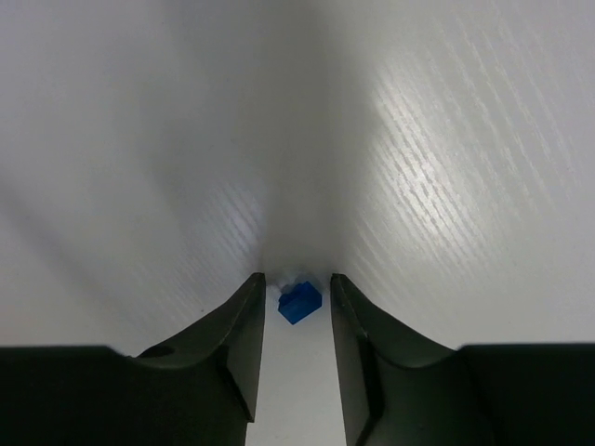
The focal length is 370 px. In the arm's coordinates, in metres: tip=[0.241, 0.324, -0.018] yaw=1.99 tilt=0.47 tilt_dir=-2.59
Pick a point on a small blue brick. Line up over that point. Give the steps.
Small blue brick: pixel (302, 301)
Going straight down, the gripper lands at: (297, 280)
Error right in the image ≈ 0.003 m
Error up in the image ≈ -0.006 m
Image right, in the arm's axes = (cos(yaw), sin(yaw)) = (cos(1.99), sin(1.99)) = (-0.407, 0.913)
Image up, in the arm's axes = (-sin(yaw), cos(yaw)) = (-0.913, -0.407)
Move = error right × image right + error up × image up = 0.003 × (-0.407, 0.913) + (-0.006) × (-0.913, -0.407) = (0.004, 0.005) m
Goal = tip + move = (0.241, 0.324) + (0.004, 0.005) = (0.245, 0.329) m
Length of the move = √(0.004² + 0.005²) = 0.006 m
Lined up to begin with (within 0.02 m)? 0.006 < 0.02, so yes
